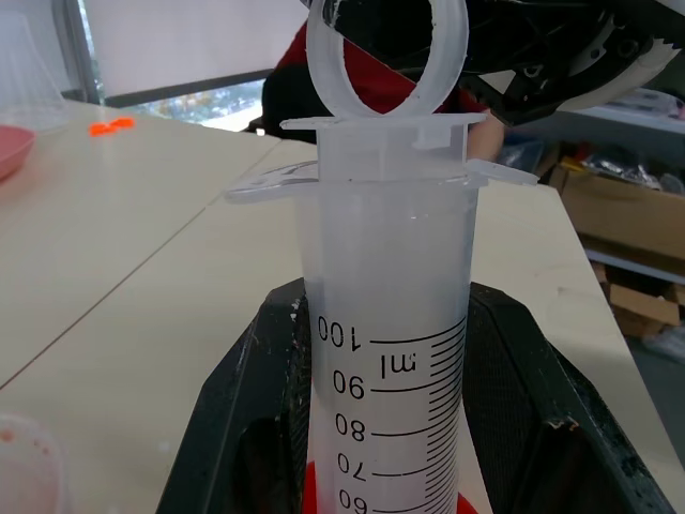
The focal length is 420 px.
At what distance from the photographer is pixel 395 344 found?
3.02 inches

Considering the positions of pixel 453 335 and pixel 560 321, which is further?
pixel 560 321

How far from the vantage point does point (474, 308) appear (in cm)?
8.5

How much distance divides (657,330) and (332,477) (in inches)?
57.00

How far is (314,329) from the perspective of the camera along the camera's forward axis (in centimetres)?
8.6

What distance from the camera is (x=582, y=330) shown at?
13.08 inches

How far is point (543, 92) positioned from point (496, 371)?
106mm

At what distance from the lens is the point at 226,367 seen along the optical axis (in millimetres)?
68

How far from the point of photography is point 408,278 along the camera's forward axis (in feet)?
0.24

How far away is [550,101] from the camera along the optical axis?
141 millimetres

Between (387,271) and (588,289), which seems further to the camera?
(588,289)

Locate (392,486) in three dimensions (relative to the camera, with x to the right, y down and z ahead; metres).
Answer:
(0.010, 0.047, 0.086)

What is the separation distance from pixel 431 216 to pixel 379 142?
0.051 ft

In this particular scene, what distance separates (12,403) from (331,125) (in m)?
0.25

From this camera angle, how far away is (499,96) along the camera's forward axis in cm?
14.3

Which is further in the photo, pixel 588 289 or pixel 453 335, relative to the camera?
pixel 588 289

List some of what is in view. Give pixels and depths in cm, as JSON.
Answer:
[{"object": "syringe", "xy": [387, 354], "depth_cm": 7.7}]

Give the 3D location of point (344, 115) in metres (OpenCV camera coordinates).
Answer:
(0.000, -0.028, 0.083)
